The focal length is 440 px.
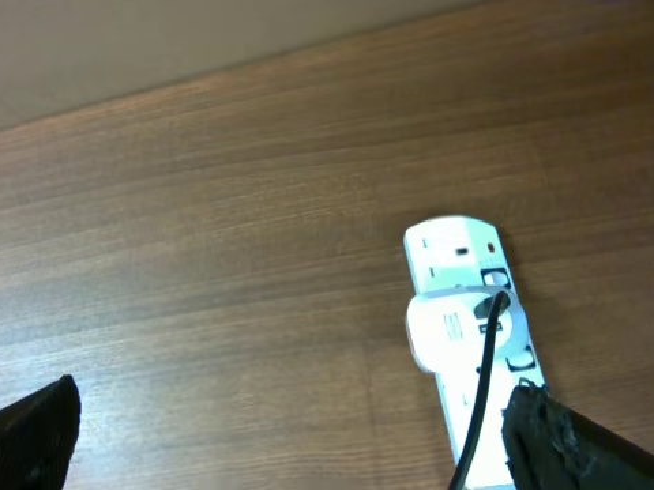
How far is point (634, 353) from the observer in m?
0.312

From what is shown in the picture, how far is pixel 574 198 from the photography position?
34.9 cm

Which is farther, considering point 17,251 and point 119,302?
point 17,251

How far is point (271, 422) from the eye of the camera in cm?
31.6

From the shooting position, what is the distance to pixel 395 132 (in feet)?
1.250

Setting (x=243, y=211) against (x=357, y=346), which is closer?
(x=357, y=346)

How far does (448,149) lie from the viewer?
37.2 centimetres

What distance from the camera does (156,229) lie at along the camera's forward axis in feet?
1.224

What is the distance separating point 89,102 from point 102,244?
0.513ft

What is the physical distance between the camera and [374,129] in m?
0.384

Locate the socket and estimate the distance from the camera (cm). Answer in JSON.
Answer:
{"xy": [443, 249], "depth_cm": 32.0}

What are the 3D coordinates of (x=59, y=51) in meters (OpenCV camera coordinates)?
(-0.230, -0.167, 0.359)

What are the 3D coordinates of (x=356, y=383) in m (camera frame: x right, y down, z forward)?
(0.020, 0.099, 0.320)

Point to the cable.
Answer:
(484, 366)

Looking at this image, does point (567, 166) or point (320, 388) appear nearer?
point (320, 388)

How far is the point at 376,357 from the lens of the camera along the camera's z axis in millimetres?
325

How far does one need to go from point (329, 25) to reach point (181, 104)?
155mm

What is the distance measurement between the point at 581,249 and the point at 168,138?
0.355 m

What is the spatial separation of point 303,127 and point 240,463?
27.5 cm
